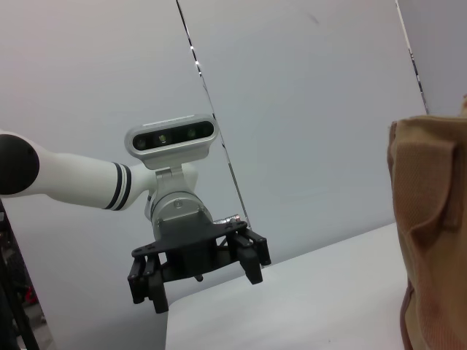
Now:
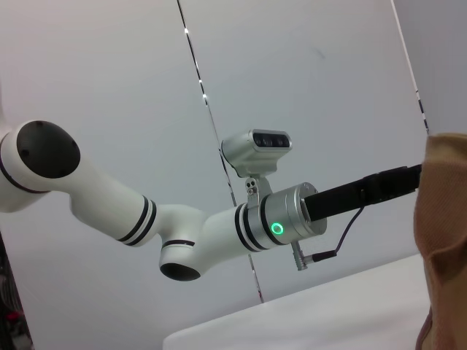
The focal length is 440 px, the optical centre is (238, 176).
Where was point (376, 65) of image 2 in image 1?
[369, 26]
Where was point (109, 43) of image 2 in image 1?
[98, 13]
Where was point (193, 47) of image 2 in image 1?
[183, 14]
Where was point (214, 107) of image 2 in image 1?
[207, 76]
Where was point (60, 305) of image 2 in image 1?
[67, 275]
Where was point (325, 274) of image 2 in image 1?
[322, 236]
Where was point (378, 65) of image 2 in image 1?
[371, 27]
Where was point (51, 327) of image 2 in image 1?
[59, 296]
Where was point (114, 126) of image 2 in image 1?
[108, 99]
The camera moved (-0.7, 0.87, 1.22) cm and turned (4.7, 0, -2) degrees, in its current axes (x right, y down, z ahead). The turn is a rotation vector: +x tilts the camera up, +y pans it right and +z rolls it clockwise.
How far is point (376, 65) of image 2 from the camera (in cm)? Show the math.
Same point in image 1: (369, 26)
Lens distortion: small
With the camera's turn undone = (369, 26) rotated by (-4.7, 0, 2) degrees = (370, 70)
Parallax in x = 370 - 376 = -6 px, too small to triangulate
Depth ~ 96.2 cm
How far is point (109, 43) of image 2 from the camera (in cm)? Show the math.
Same point in image 1: (98, 13)
Lens distortion: small
With the camera's turn undone = (98, 13) rotated by (-4.7, 0, 2) degrees = (107, 48)
Parallax in y = 48 - 43 = 5 px, too small to triangulate
Depth ~ 88.6 cm
